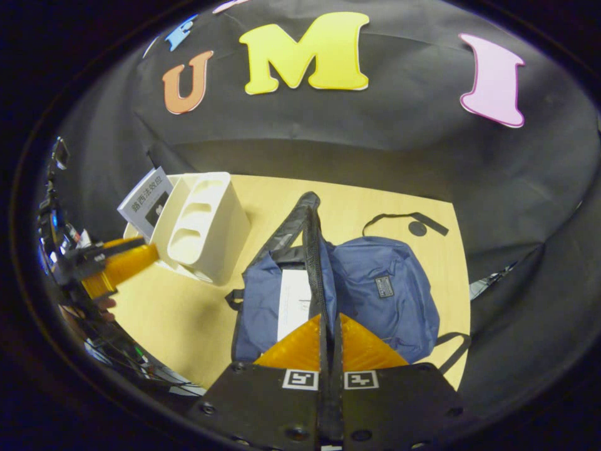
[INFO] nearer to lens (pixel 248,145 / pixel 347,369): pixel 347,369
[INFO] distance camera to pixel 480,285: 696 millimeters
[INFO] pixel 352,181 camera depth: 608 millimeters
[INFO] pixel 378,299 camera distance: 328 millimeters
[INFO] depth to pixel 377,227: 499 millimeters
